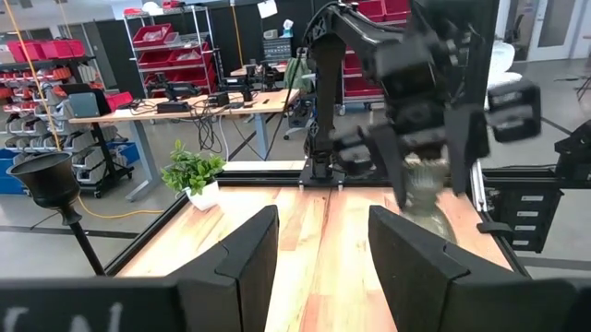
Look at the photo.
1. From the wrist camera, does the tall black holder at column 43, row 171 show up left or right of the gripper?
Left.
2. Measured only along the gripper's pointing direction, how far away from the fingertips is the tall black holder at column 43, row 171? Write numbers in words.
Seven centimetres.
